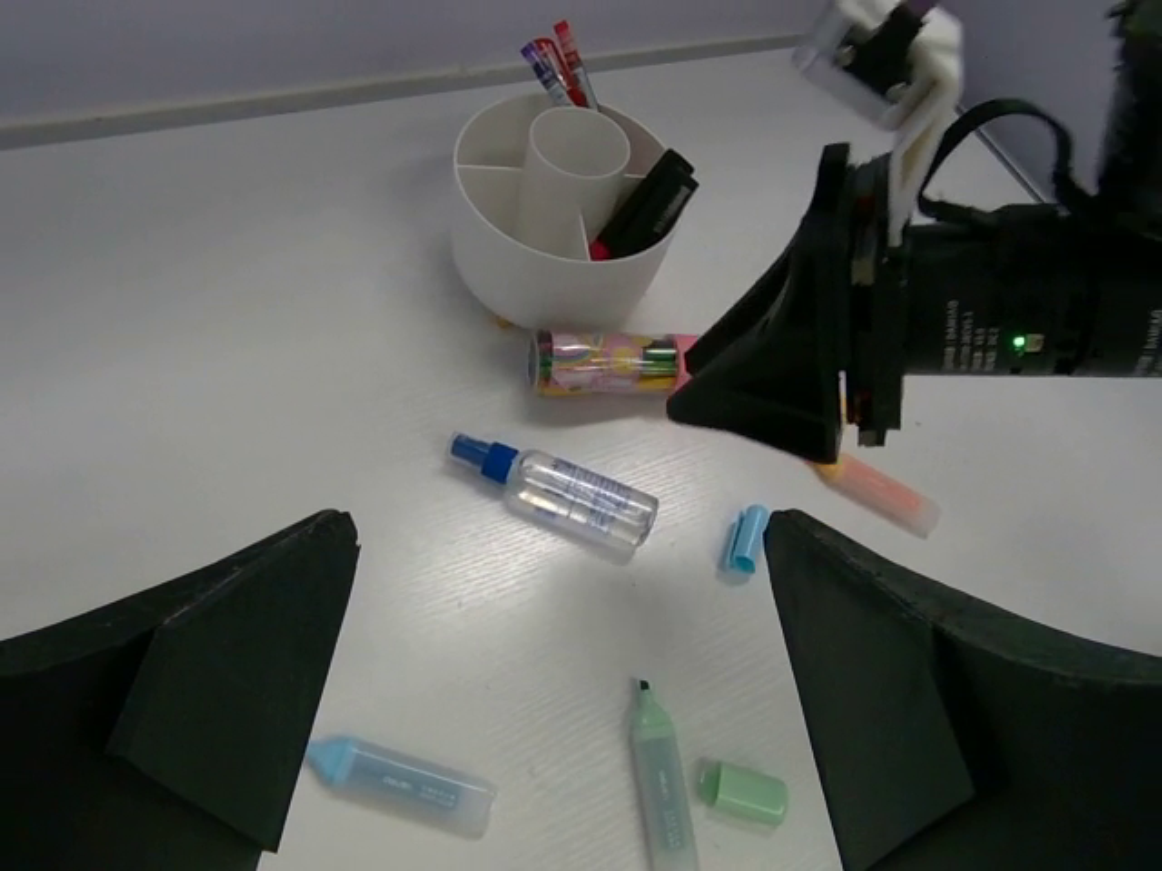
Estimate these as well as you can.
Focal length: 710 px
The green cap at (745, 793) has a width of 2.3 centimetres.
Looking at the light blue marker at (449, 799) and the blue cap at (494, 458), the one further back is the blue cap.
Taking depth into account, the green cap at (745, 793) and the blue cap at (494, 458) are 22.8 centimetres apart.
The estimated depth of the green cap at (745, 793) from the camera is 37.1 centimetres.
The overall length of the green cap at (745, 793) works out to 4.6 centimetres.
The green marker at (650, 733) appears at a camera distance of 37.7 centimetres.
